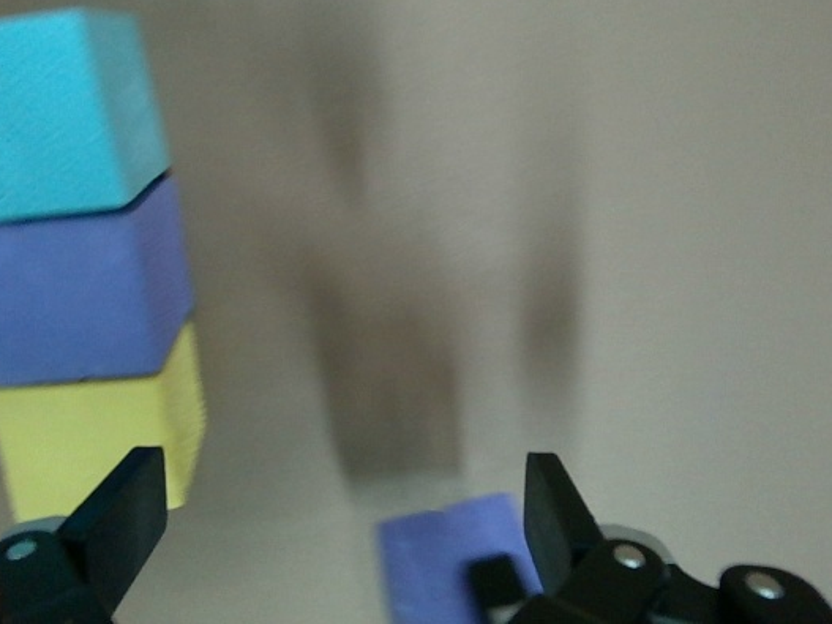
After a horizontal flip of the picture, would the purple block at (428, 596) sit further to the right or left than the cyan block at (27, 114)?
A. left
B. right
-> A.
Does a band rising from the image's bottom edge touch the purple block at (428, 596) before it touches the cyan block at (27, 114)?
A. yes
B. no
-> A.
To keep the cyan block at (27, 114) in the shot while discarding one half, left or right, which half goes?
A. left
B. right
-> B.
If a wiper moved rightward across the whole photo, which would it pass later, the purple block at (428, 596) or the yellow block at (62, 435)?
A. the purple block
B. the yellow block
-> A.
